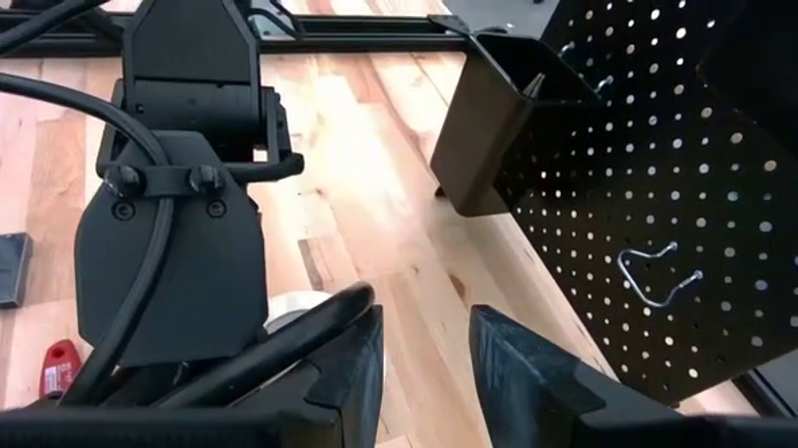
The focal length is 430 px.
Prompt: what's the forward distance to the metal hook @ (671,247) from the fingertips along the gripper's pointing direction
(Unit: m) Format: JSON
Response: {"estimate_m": 0.191}

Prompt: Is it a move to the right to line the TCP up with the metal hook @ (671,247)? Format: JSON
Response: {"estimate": true}

